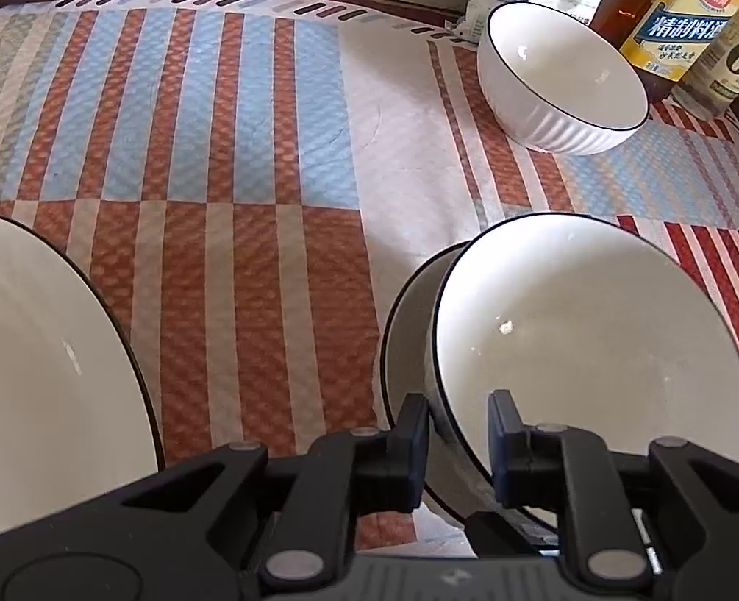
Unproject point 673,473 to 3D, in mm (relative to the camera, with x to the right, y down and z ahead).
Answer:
(48, 29, 76)

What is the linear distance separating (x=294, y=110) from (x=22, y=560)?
0.897 feet

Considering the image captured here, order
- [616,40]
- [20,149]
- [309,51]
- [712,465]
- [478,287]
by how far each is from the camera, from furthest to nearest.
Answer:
[616,40] > [309,51] > [20,149] > [478,287] > [712,465]

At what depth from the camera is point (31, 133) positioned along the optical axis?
0.242 m

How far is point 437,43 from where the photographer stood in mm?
358

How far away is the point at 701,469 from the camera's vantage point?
0.255 ft

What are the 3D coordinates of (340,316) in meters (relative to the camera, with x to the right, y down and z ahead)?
(-0.013, 0.007, 0.245)

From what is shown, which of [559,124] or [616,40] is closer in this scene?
[559,124]

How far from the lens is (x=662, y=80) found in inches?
15.32

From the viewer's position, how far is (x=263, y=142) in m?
0.278

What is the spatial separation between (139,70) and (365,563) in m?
0.300

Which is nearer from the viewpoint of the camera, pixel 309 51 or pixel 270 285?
pixel 270 285

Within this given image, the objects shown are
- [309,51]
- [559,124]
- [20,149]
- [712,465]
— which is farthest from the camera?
[309,51]

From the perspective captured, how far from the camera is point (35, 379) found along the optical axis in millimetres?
184

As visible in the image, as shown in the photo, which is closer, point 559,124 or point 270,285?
point 270,285

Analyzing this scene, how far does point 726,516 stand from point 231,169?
0.836 ft

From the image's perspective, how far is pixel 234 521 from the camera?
7.9 cm

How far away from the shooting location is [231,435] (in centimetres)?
21.0

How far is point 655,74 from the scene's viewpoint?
0.383 m

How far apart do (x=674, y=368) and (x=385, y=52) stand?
0.270 metres

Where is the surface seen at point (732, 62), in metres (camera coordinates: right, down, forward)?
(0.313, -0.212, 0.372)

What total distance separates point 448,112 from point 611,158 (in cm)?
12.5

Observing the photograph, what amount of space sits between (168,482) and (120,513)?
1.3cm
